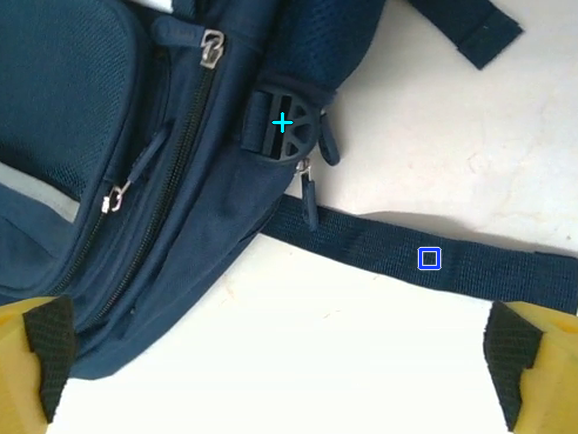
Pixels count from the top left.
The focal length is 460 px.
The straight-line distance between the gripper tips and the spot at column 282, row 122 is eleven centimetres.
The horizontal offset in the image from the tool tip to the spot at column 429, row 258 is seven centimetres right.
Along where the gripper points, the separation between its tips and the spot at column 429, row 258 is ten centimetres.
